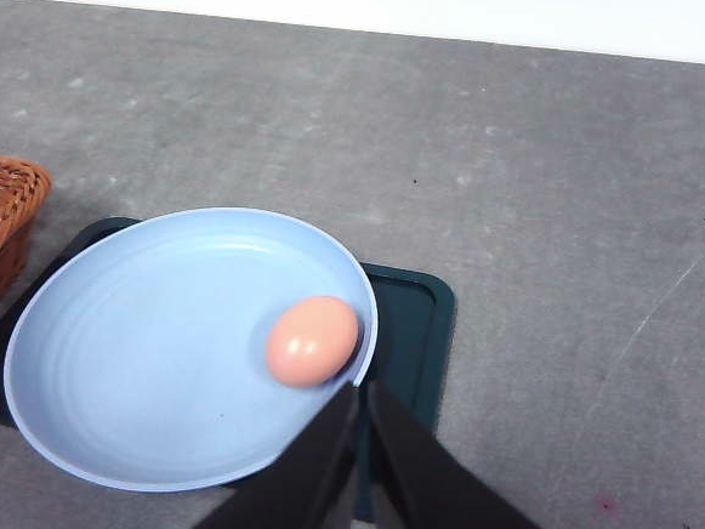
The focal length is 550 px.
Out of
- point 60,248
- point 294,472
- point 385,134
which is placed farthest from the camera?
point 385,134

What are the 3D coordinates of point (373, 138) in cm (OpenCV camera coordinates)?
(1.9, -11.5, 50.4)

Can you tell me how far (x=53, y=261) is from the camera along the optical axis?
382 millimetres

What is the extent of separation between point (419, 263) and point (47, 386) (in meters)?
0.238

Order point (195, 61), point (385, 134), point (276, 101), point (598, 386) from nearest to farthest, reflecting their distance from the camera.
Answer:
point (598, 386), point (385, 134), point (276, 101), point (195, 61)

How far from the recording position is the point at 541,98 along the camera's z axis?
1.826ft

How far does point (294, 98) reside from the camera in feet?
1.827

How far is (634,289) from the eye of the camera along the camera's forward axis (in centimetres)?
36.9

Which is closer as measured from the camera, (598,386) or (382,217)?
(598,386)

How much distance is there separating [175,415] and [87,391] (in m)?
0.052

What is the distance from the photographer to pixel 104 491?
0.903ft

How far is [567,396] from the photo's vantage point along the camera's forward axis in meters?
0.311

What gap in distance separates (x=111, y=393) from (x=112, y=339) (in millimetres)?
38

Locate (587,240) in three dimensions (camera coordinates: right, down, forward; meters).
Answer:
(0.174, -0.017, 0.404)

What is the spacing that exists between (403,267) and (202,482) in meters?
0.197

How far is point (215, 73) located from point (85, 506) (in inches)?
18.16

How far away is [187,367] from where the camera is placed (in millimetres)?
319

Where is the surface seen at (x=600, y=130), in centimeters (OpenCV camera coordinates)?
(23.1, -12.5, 51.2)

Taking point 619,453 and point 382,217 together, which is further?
point 382,217

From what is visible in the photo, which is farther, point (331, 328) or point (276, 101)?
point (276, 101)

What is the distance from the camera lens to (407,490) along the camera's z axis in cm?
7.6

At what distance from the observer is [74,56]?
2.051ft
